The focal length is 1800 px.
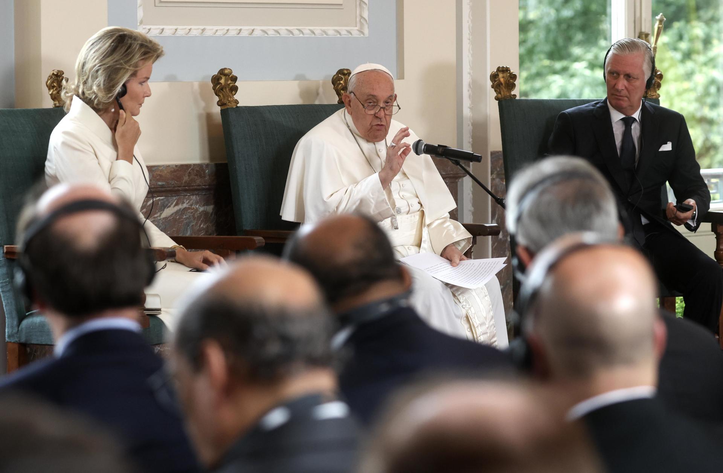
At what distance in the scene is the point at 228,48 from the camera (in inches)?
376

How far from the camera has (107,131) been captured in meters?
7.82

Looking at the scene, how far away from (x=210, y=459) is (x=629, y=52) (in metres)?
7.32

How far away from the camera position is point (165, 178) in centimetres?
912

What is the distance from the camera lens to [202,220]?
9.50 meters

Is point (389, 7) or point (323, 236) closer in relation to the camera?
point (323, 236)

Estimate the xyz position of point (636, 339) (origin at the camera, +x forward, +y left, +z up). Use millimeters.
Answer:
(2395, -366, -137)

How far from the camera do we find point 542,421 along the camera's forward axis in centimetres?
142

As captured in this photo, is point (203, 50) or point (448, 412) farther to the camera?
point (203, 50)

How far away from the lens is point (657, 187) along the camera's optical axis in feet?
30.7

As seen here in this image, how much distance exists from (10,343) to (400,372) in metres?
4.07

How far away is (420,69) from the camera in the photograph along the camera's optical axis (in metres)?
10.5

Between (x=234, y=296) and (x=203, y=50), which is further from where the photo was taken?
(x=203, y=50)

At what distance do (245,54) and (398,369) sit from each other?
620cm

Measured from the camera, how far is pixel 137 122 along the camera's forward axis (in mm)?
8180

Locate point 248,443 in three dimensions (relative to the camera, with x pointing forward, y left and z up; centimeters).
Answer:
(219, 14, -25)

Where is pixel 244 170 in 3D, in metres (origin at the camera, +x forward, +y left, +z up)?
(8.95, 0.58, 0.33)

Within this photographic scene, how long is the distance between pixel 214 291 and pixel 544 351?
1.50ft

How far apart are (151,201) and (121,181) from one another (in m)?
1.67

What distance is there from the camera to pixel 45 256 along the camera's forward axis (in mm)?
3305

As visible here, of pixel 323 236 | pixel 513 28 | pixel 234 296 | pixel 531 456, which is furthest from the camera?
pixel 513 28

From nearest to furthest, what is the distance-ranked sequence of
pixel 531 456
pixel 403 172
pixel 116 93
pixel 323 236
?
pixel 531 456, pixel 323 236, pixel 116 93, pixel 403 172

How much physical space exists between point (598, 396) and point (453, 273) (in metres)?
5.85
